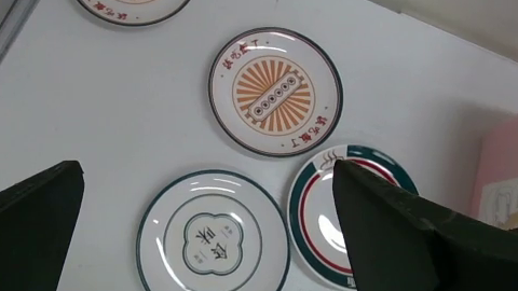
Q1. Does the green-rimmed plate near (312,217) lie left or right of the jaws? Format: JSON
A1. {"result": "right"}

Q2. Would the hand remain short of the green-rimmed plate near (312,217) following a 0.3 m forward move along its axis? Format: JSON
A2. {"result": false}

